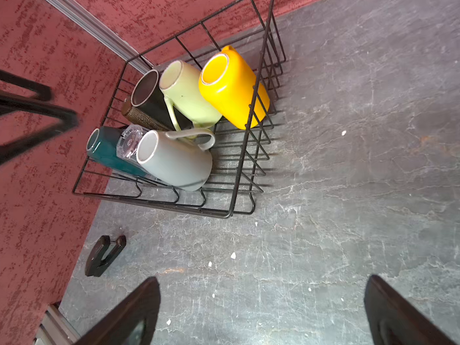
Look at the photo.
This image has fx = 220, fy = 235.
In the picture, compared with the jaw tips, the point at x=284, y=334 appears lower.
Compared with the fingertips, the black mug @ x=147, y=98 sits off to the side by 215 mm to the left.
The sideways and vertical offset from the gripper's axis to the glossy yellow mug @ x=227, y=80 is 47 mm to the left and 52 mm up.
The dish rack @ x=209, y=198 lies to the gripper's left.
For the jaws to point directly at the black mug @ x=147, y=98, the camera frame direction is up.
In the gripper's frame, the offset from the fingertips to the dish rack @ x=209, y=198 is 96 mm to the left, 147 mm down and 282 mm forward.
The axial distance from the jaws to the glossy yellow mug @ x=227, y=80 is 259 mm.
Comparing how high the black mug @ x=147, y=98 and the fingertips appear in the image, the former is higher.
